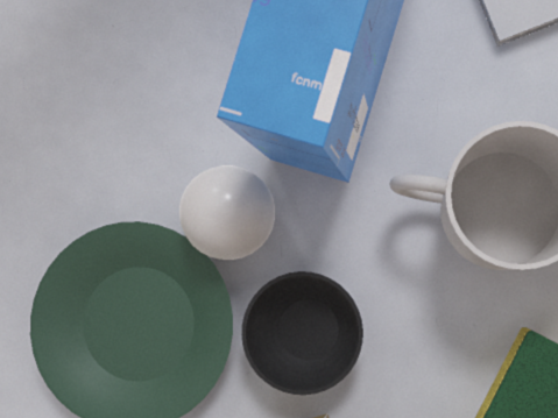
Question: I'd like the distance from the camera to the bowl at column 302, row 333.
A: 214 cm
B: 54 cm
C: 107 cm
D: 27 cm
Answer: B

Question: Estimate depth: the ball at column 227, row 212.
A: 73 cm
B: 49 cm
C: 107 cm
Answer: B

Question: Report the depth value at the mug at column 511, row 197.
A: 31 cm
B: 52 cm
Answer: B

Question: What distance is the spot at pixel column 385, row 347 from the camera at?
A: 53 cm
B: 30 cm
C: 92 cm
Answer: A

Question: how far away is the spot at pixel column 491, row 129 from the camera in this shot
A: 43 cm
B: 63 cm
Answer: A

Question: camera to the spot at pixel column 184, row 360 distance pls
A: 79 cm
B: 38 cm
C: 55 cm
Answer: C

Question: Has the spot at pixel column 456, row 23 got more than 40 cm of space between it and the camera?
A: No
B: Yes
Answer: B

